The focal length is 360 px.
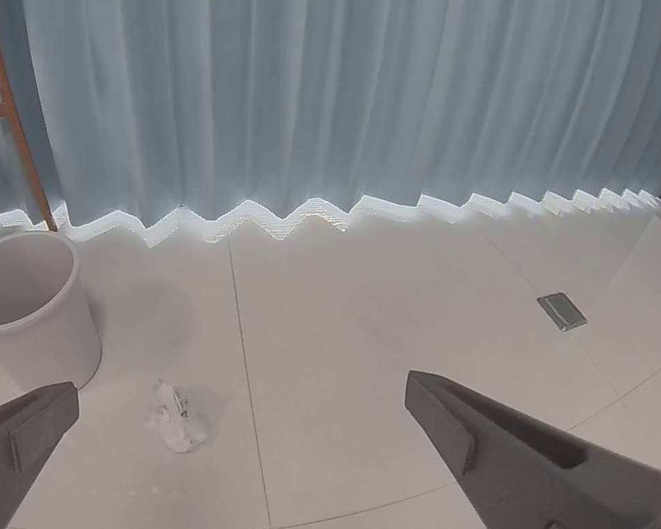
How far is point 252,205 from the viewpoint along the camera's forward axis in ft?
3.362

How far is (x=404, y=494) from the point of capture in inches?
20.76

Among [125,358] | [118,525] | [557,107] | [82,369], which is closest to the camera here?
[118,525]

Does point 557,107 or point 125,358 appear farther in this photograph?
point 557,107

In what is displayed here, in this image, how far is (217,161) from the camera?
2.677ft

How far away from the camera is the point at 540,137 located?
43.51 inches

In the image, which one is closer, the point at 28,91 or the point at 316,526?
the point at 316,526

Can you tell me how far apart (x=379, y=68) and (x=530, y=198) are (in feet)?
2.727

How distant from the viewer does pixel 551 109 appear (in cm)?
104.7

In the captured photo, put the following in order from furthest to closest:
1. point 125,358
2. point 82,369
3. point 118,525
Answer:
1. point 125,358
2. point 82,369
3. point 118,525

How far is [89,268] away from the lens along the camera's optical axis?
745mm

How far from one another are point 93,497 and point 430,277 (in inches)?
33.05

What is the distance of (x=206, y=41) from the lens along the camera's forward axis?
0.617m

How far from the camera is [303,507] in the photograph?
49.1cm

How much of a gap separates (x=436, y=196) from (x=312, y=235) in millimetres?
441

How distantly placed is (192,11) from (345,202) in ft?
2.120

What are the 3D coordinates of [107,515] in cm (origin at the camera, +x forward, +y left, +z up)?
(40.6, 29.9, -38.4)

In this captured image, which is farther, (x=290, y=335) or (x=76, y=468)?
(x=290, y=335)

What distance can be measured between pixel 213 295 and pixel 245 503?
1.419 ft

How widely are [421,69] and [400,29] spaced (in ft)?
0.413

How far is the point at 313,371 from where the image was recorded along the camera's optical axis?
0.676m

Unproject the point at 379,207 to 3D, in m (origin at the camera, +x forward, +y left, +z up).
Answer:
(1.141, -0.158, 0.177)

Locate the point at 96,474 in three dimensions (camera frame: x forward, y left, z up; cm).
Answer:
(44.3, 34.0, -34.3)
